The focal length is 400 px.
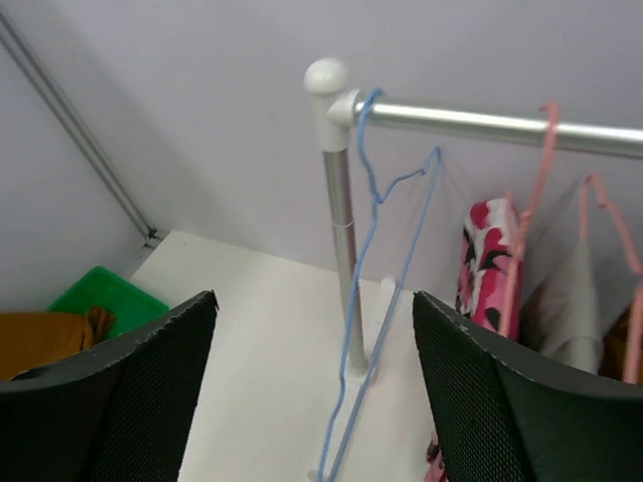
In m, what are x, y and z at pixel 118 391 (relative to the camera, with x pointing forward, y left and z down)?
(0.078, 0.041, 0.029)

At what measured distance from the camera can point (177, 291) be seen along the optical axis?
0.83 m

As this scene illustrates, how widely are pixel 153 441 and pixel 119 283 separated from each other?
800mm

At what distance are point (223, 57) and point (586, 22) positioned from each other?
40.8cm

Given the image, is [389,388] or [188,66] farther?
[389,388]

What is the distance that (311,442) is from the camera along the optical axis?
591 mm

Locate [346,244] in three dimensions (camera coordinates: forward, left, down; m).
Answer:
(0.386, -0.024, 0.000)

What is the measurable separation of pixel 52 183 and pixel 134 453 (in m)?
0.87

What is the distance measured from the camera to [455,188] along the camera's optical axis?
0.52 metres

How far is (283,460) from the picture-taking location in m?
0.58

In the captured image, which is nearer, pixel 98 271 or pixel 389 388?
pixel 389 388

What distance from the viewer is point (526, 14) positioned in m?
0.35

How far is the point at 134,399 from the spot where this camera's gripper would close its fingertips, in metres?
0.07

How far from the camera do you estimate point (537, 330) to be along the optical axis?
0.42m

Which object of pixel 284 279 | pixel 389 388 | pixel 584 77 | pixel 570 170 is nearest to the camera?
pixel 584 77

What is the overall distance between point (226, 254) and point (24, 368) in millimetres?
415

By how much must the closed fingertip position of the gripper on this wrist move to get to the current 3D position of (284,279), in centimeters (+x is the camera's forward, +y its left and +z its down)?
(65.8, 7.1, 5.2)

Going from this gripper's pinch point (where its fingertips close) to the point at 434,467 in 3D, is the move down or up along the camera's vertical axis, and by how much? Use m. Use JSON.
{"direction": "down", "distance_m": 0.235}

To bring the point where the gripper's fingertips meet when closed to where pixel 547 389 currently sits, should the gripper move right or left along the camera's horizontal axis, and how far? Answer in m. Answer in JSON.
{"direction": "right", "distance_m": 0.042}

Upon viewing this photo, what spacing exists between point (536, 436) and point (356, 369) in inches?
22.53

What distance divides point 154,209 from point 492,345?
94.9cm

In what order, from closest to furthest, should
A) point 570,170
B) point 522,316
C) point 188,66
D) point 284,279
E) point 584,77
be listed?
1. point 584,77
2. point 570,170
3. point 522,316
4. point 188,66
5. point 284,279

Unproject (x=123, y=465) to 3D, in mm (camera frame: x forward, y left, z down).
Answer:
(80, 41, 46)

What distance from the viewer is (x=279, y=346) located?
0.71 meters

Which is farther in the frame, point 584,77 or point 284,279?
point 284,279

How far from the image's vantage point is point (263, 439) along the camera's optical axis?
0.60 metres

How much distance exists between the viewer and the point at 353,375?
623mm
